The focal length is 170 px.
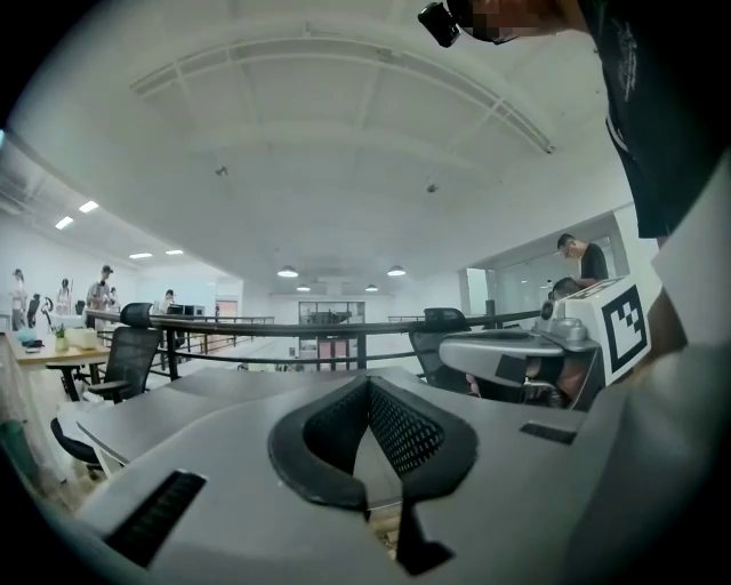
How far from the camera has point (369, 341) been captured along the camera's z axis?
7.769 metres

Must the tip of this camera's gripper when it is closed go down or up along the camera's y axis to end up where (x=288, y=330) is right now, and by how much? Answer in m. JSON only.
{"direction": "down", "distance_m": 0.191}

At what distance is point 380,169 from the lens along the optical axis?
278.4cm

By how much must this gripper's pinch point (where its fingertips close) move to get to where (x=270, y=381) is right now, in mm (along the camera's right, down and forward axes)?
(-496, 400, 641)

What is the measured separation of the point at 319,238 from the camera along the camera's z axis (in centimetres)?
503.4

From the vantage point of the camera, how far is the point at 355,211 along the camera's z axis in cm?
402.9

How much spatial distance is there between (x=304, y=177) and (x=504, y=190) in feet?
13.494

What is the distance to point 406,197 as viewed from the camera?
3518mm

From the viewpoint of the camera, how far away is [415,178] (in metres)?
2.979

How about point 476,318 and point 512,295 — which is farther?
point 512,295

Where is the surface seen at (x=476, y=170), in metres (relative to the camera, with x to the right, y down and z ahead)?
(2.114, -2.324, 2.577)

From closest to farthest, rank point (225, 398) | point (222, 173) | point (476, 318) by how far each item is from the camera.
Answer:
point (225, 398), point (476, 318), point (222, 173)

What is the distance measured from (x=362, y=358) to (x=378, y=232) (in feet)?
14.416

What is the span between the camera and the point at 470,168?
2.555 metres

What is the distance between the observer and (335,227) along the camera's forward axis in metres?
4.635

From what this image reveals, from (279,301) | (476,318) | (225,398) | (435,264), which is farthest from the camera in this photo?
(279,301)

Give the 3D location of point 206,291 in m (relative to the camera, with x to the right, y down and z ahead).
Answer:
(-4.893, 0.008, 4.149)

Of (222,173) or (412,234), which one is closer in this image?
(222,173)

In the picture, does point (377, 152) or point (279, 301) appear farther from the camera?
point (279, 301)

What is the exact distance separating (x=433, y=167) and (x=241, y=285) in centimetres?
606.8

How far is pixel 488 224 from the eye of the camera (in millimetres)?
3182

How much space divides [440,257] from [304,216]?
388.1cm

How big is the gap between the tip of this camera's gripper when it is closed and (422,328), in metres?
1.088

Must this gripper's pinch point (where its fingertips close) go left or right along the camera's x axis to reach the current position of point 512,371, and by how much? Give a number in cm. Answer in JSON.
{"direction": "right", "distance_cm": 9.8}

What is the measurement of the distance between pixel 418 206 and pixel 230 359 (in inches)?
173.50

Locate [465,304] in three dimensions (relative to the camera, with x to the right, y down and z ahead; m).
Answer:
(2.732, 0.356, 4.388)

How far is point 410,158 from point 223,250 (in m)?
4.480
